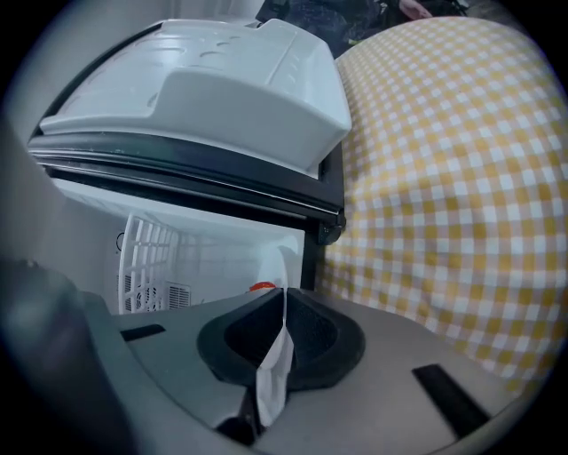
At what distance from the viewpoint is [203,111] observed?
63mm

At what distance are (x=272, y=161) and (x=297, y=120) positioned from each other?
1.56 inches

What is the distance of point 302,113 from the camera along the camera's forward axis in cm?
6.9

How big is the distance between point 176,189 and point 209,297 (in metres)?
0.284

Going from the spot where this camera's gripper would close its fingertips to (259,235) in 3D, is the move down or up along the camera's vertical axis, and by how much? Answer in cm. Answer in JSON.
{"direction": "up", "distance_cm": 3.9}

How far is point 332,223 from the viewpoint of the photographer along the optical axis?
0.142 meters

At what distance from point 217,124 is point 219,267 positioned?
1.009 ft

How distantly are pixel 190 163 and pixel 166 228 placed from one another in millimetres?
223

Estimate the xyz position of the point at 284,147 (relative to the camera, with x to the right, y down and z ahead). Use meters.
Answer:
(-0.001, -0.060, 0.096)

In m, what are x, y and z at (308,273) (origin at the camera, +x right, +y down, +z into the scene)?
(0.029, 0.062, 0.161)

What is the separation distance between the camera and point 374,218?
0.422 feet

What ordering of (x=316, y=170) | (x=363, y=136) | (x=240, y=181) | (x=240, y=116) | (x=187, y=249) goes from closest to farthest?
(x=240, y=116) < (x=240, y=181) < (x=316, y=170) < (x=363, y=136) < (x=187, y=249)

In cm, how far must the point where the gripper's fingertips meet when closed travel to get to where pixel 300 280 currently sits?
5.6

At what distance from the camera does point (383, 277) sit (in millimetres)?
108

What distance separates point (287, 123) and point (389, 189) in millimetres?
117

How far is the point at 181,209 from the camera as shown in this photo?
115 millimetres

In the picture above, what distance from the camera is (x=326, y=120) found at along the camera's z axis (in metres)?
0.073

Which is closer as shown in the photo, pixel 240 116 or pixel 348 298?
pixel 240 116

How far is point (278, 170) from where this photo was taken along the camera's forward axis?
0.104m

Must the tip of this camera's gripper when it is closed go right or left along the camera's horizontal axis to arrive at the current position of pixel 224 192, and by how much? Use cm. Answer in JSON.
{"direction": "left", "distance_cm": 3.9}

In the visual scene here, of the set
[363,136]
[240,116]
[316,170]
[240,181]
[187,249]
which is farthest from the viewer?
[187,249]

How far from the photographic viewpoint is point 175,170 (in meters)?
0.076

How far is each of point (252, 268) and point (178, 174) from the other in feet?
0.958

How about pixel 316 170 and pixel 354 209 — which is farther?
pixel 354 209

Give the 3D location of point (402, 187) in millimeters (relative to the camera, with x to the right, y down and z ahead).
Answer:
(113, -35, 103)

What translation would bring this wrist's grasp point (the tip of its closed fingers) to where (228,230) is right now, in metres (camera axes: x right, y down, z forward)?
(-0.063, -0.045, 0.053)

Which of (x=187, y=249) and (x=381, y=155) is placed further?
(x=187, y=249)
